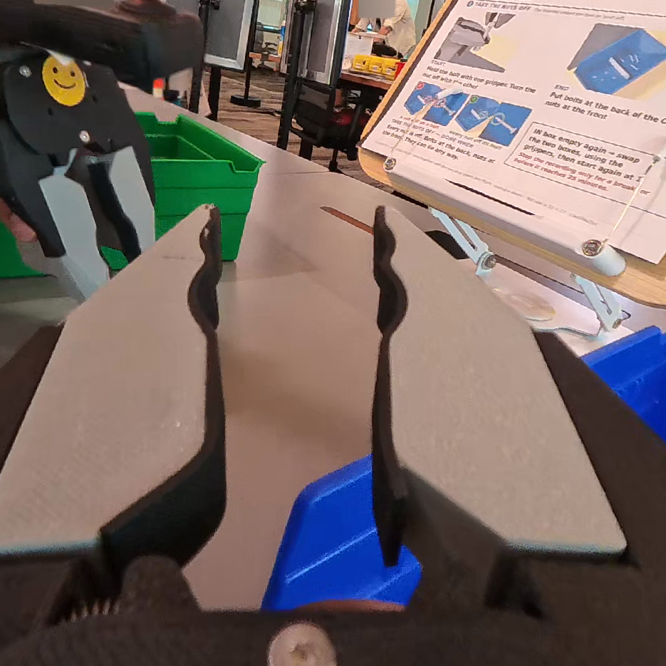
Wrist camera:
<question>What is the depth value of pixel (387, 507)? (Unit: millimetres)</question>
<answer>~79 mm.</answer>
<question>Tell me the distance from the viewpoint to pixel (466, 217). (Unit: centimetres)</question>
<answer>~46.0 cm.</answer>
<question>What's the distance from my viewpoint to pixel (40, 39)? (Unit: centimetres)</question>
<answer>~23.6 cm.</answer>
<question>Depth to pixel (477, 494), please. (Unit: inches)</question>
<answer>~2.8 in.</answer>
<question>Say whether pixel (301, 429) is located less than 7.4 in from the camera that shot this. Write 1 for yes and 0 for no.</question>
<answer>0</answer>
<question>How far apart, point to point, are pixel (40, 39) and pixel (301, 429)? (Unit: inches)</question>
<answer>~9.7 in.</answer>
